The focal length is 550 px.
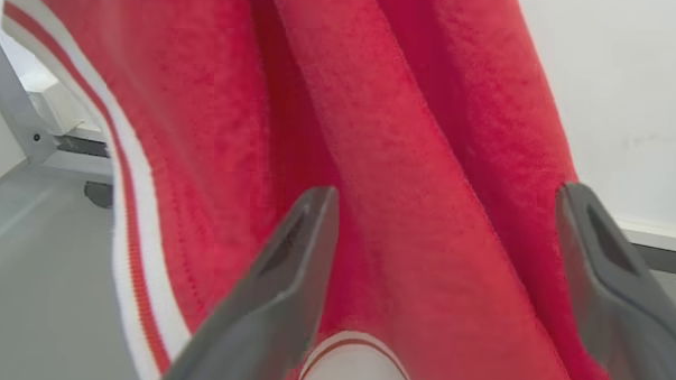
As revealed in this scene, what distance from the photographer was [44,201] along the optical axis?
1.033m

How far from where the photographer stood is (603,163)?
0.605 m

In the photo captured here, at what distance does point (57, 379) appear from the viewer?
74.0cm

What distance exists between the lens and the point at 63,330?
80.1cm

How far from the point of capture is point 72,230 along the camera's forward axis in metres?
0.966

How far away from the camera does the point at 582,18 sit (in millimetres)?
528

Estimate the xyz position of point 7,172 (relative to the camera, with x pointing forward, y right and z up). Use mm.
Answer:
(970, -504, 28)

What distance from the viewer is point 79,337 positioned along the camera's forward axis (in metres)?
0.786

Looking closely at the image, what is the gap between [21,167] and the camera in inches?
39.15

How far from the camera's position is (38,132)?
3.189ft
